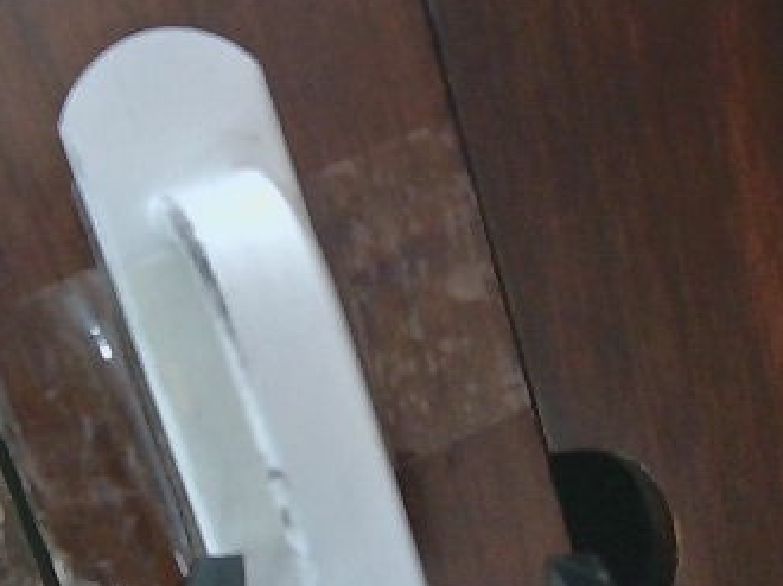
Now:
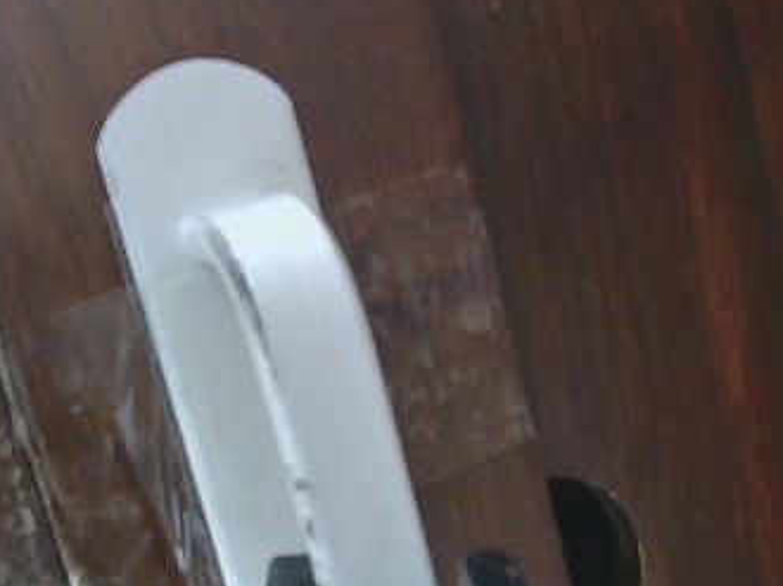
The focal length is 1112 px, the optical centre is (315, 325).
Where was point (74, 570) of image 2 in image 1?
[57, 556]
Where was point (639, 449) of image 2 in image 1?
[673, 418]
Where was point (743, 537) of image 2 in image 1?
out of view
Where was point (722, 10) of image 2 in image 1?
out of view
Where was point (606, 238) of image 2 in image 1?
[632, 185]
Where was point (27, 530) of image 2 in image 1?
out of view
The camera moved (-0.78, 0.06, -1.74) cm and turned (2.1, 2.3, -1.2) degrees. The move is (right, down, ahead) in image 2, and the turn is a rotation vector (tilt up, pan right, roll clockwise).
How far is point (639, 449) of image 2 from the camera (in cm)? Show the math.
Match in image 1: (673, 418)
Lens distortion: small
Corrected for the turn = (673, 418) rotated by (-2.1, -2.3, 1.2) degrees = (623, 465)
Parallax in x = 623 - 639 = -16 px
Pixels from centre = 623 - 315 = 308 px
Depth = (focal length * move right - pixels from centre * move ahead) / parallax = (1112 * (-0.78) - 308 * (-1.74)) / (-16) = (-867.36 - (-535.92)) / (-16) = -331.44 / (-16) = 20.7 cm
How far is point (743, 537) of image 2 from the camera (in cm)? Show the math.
Match in image 1: out of view, so can't triangulate
Estimated depth ≈ 21.4 cm
